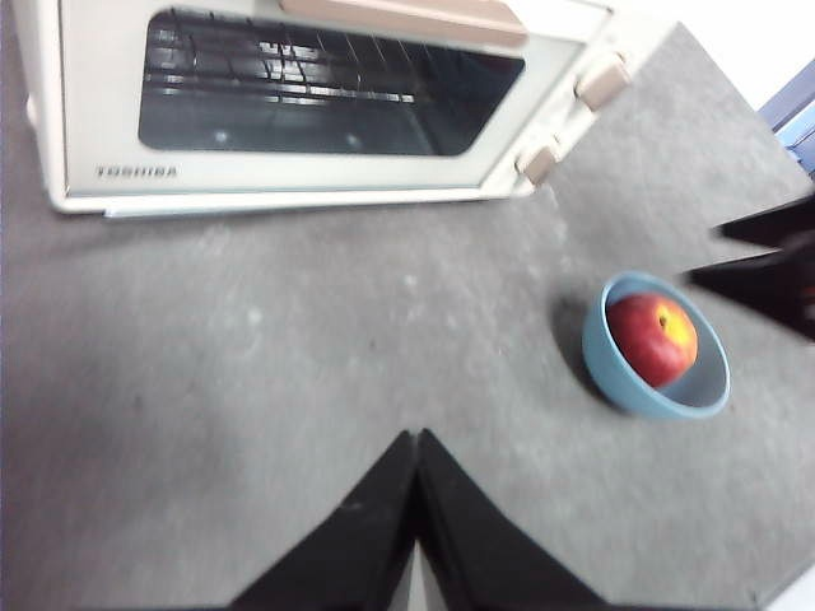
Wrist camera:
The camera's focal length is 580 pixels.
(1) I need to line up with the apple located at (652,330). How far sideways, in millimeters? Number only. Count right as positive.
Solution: +175
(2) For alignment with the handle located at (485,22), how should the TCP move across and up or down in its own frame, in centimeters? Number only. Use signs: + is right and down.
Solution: (+3.3, -10.2)
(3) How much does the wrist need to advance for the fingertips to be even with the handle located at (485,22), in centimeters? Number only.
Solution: 21.2
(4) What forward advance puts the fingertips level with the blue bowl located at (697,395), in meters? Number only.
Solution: 0.295
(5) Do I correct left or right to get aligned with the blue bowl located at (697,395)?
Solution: right
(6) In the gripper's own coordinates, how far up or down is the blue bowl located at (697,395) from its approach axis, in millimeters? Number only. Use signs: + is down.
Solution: +152
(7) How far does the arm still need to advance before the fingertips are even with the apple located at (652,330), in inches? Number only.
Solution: 11.6
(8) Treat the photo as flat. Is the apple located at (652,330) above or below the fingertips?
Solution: above
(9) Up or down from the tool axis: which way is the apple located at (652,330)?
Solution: down
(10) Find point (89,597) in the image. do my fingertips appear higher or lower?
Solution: higher
